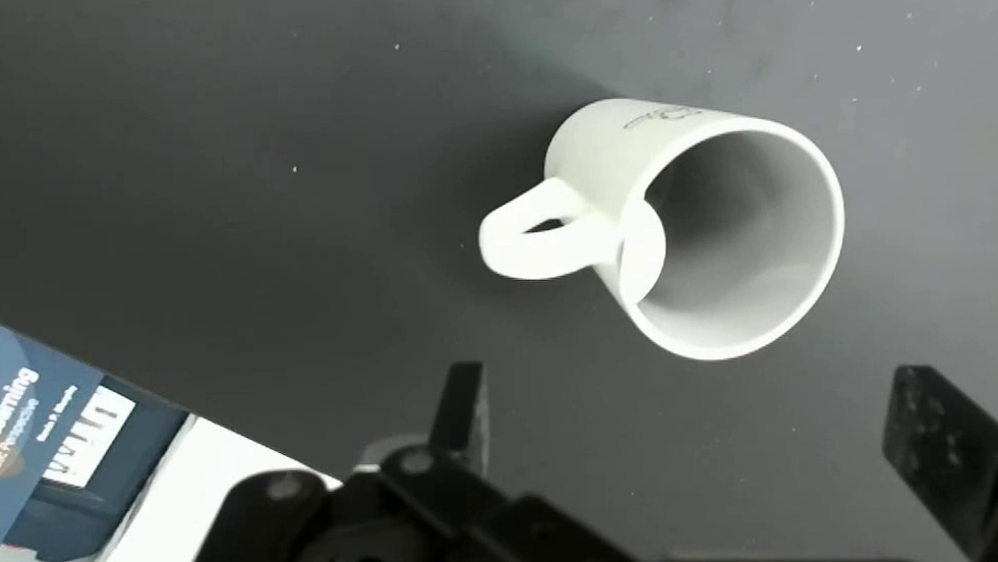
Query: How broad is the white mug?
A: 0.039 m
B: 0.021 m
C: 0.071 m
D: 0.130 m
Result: C
